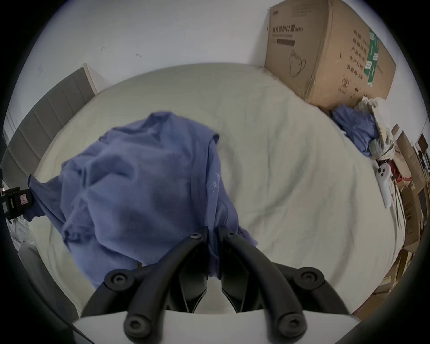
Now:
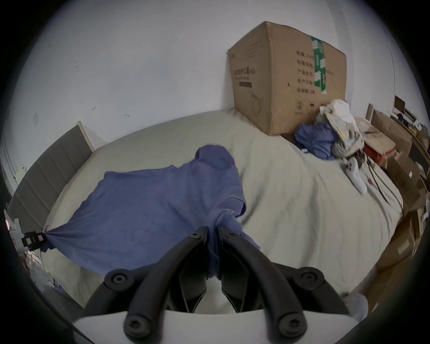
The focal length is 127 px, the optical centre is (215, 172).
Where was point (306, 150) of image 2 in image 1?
[345, 133]
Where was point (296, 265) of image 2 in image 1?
[325, 277]
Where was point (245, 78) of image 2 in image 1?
[287, 36]
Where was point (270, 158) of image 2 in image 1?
[309, 124]
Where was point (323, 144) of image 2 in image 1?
[364, 134]
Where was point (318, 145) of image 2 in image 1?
[358, 132]
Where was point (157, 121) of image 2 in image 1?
[171, 64]
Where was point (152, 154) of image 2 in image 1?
[158, 91]
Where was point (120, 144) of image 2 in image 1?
[125, 84]
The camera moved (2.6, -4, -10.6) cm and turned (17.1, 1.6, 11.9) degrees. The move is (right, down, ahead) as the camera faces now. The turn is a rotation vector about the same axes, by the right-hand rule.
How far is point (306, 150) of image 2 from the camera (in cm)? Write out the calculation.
In image 1: (345, 133)
Lens distortion: too large to triangulate
Depth ≈ 39.0 cm
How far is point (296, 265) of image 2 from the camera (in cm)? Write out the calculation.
In image 1: (325, 277)
Lens distortion: too large to triangulate
Depth ≈ 15.4 cm
